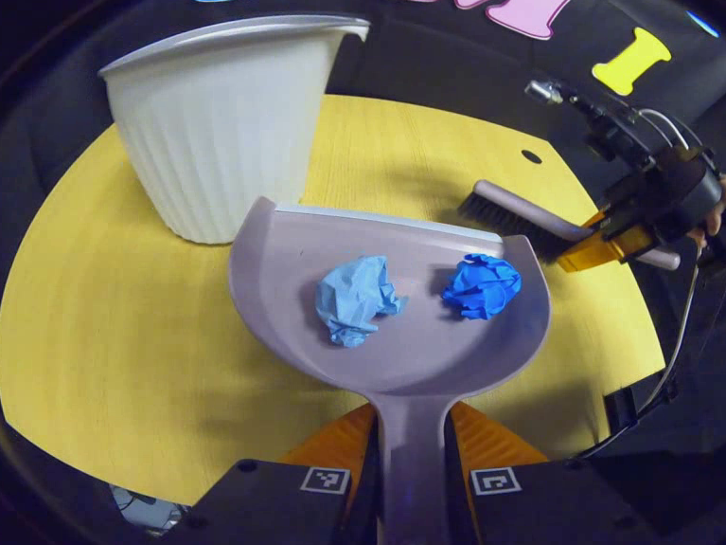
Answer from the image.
Could you estimate how far the dustpan at column 391, row 348 is from the camera? Answer in a sentence.
Its depth is about 152 mm.
Which object lies further away from the lens, the spot at pixel column 328, row 408 or the spot at pixel column 479, row 157? Tell me briefly.
The spot at pixel column 479, row 157.
Next: the spot at pixel column 461, row 248 or the spot at pixel column 314, row 346, which is closer to the camera? Tell me briefly.
Closer: the spot at pixel column 314, row 346
I want to know how far the spot at pixel column 217, row 471 is from the camera. Tell me briefly.
Roughly 158 mm from the viewpoint.
Range to the spot at pixel column 479, row 71? Answer in a sentence.
The camera is 381 mm from the spot at pixel column 479, row 71.
At what distance from the camera does the spot at pixel column 582, row 210 appear? Tell me briefly.
Roughly 403 mm from the viewpoint.
